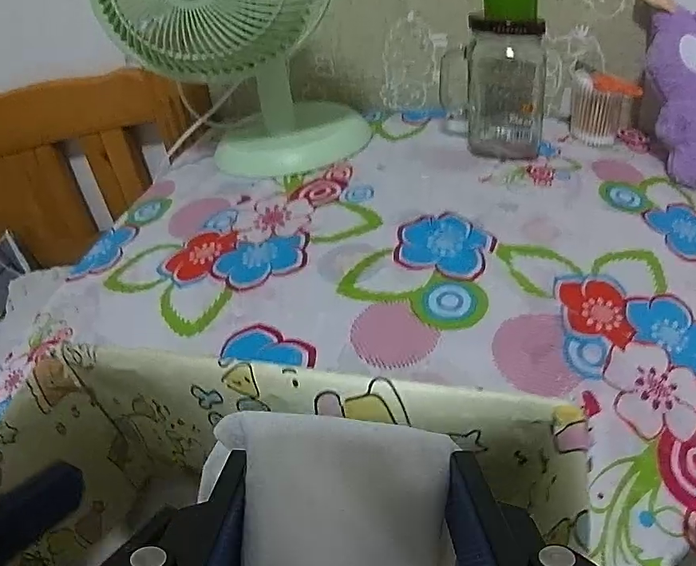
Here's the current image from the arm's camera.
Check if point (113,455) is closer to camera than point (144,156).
Yes
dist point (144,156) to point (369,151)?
0.397 m
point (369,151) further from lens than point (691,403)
Yes
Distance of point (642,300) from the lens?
0.290 m
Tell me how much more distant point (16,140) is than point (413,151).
0.195 m
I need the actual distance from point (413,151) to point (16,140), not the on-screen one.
0.671 m
